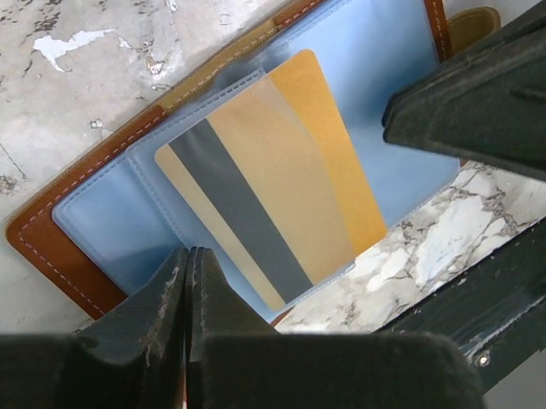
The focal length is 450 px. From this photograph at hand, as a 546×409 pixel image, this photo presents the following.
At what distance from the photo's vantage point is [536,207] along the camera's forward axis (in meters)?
0.287

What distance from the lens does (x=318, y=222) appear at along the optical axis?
0.513 feet

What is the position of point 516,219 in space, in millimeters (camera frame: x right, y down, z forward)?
(138, 8, 279)

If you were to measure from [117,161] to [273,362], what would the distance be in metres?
0.107

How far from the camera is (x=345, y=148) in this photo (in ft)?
0.485

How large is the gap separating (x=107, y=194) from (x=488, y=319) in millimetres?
267

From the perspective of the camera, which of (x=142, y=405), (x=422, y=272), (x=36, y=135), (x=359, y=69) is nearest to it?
(x=142, y=405)

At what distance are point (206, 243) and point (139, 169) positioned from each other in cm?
3.2

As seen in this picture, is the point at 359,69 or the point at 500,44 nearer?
the point at 500,44

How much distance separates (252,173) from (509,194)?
18.4cm

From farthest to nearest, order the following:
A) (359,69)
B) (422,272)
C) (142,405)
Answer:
(422,272) > (359,69) > (142,405)

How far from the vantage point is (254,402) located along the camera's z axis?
0.102ft

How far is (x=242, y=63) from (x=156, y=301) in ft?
0.262

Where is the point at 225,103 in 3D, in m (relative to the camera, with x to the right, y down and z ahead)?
(-0.014, -0.029, 0.128)

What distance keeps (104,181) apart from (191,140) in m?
0.028

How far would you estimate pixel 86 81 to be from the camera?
0.118 m

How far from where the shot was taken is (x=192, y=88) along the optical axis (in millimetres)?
134

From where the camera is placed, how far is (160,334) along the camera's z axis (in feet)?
0.251

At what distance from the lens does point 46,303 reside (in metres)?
0.134

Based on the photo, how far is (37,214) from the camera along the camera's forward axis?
0.121 metres

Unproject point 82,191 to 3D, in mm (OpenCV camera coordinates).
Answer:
(-55, -4, 125)

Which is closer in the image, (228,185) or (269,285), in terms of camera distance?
(228,185)

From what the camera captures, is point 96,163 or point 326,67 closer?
point 96,163
